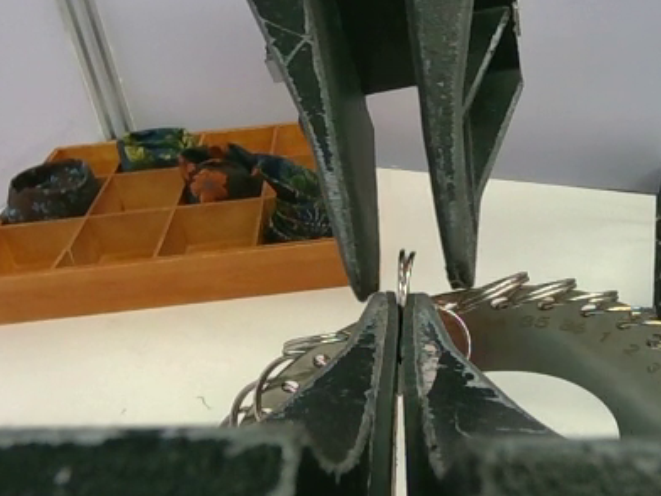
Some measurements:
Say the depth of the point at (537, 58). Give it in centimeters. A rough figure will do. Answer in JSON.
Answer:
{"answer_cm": 68}
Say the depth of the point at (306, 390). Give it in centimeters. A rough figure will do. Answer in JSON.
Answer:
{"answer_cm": 9}
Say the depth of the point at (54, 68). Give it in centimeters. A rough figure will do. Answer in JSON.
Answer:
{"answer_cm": 86}
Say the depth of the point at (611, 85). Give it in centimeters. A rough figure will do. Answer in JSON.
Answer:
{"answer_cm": 67}
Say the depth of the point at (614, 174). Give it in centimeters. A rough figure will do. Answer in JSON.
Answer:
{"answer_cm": 72}
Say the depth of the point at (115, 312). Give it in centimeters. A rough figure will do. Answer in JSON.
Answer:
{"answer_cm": 60}
